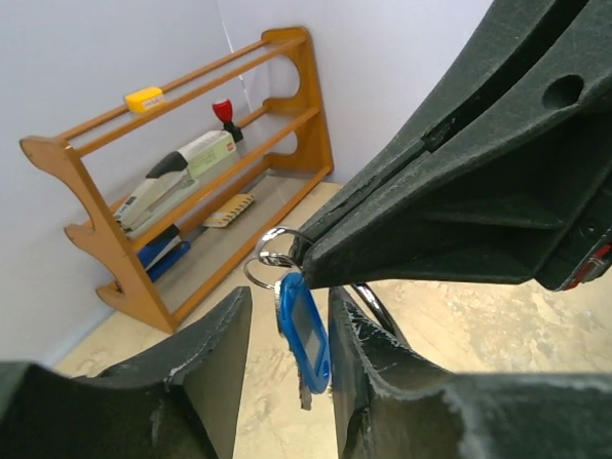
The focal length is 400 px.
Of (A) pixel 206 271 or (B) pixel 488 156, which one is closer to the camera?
(B) pixel 488 156

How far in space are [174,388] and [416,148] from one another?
85 mm

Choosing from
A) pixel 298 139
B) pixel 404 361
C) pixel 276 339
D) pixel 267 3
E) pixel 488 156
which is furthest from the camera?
pixel 298 139

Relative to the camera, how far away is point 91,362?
1.927ft

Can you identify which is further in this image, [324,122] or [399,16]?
[324,122]

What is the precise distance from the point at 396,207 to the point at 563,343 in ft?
1.44

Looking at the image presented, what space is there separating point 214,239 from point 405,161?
693mm

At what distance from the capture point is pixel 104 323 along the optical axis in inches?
25.67

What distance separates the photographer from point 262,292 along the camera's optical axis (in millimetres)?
621

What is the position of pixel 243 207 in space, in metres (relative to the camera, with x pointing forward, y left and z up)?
(0.828, 0.128, 0.045)

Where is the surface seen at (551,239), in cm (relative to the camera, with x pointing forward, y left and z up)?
(12.3, -7.7, -0.3)

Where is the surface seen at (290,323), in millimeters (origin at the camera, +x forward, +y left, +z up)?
(132, 5, -31)

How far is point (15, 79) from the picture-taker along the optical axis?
0.54 metres

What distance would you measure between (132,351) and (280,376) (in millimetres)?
241

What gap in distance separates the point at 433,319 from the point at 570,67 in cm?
44.8

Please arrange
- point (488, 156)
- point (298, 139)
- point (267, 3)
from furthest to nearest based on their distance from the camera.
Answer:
point (298, 139)
point (267, 3)
point (488, 156)

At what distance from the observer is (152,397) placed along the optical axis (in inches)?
2.14

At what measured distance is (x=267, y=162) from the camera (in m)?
0.96

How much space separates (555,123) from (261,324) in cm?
51.3

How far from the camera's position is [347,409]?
8.4 centimetres

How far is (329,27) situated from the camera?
0.70m

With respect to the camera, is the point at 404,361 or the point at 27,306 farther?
the point at 27,306

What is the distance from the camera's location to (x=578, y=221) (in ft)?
0.39
